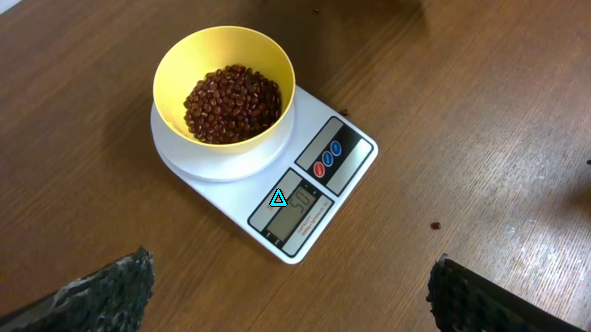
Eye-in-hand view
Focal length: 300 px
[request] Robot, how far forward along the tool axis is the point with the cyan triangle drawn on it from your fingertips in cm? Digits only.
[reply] 17.4
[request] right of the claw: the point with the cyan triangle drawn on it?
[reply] no
